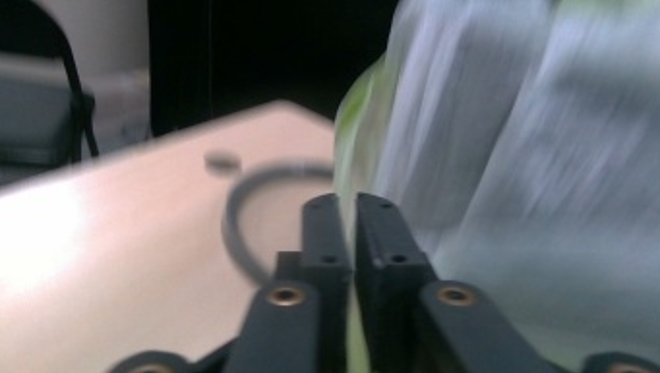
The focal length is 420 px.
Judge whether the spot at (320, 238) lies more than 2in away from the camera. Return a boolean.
True
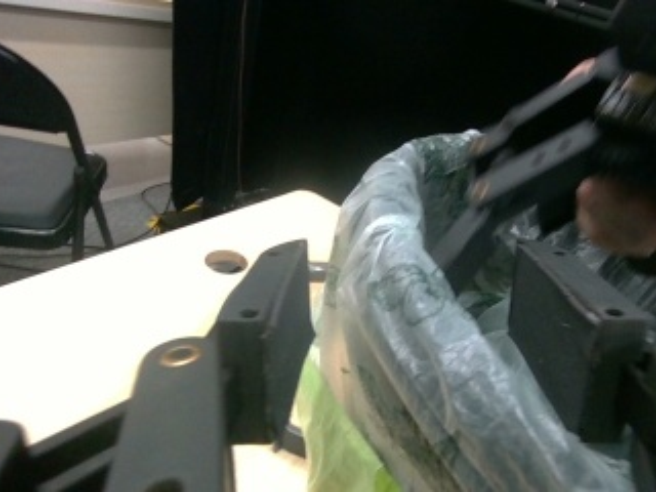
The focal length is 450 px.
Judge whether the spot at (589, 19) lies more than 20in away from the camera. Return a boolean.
True
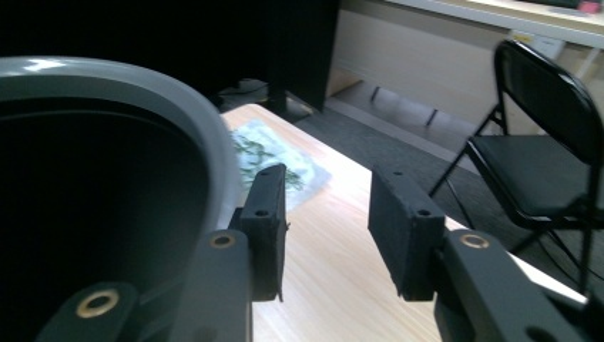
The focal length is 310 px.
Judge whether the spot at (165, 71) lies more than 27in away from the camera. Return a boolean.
True
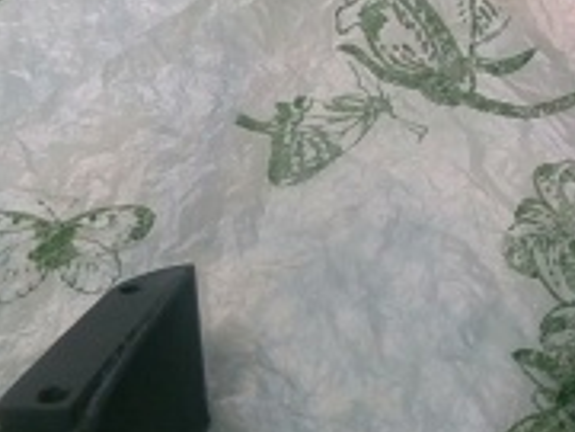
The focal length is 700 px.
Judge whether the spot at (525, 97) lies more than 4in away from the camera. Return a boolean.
True
